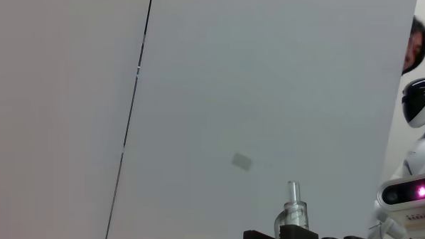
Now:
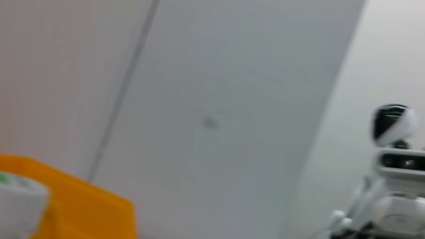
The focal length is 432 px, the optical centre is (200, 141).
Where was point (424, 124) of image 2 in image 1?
out of view
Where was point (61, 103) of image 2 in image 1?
[50, 178]
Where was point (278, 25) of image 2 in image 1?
[312, 27]
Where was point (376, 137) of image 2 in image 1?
[410, 120]
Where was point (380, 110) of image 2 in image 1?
[411, 86]
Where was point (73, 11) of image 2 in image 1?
[46, 59]
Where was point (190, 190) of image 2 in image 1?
out of view
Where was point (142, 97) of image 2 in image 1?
[152, 139]
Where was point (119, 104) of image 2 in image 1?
[124, 151]
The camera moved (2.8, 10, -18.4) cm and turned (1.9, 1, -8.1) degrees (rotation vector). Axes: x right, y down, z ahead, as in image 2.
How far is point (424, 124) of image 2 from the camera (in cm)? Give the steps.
Same point in image 1: out of view, so can't triangulate
Estimated depth: about 225.2 cm
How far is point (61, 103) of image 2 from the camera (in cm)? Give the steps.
Same point in image 1: (50, 178)
Lens distortion: small
With the camera's turn undone = (50, 178) rotated by (-1.9, -1, 8.1) degrees = (36, 170)
Parallax in y = 170 - 103 = 67 px
Pixels from centre = 170 - 141 = 29 px
Depth = (focal length * move down - pixels from centre * move ahead) / parallax = (432 * 10 - 29 * (-18.4)) / 67 = (4320 - (-533.6)) / 67 = 4853.6 / 67 = 72.4 cm
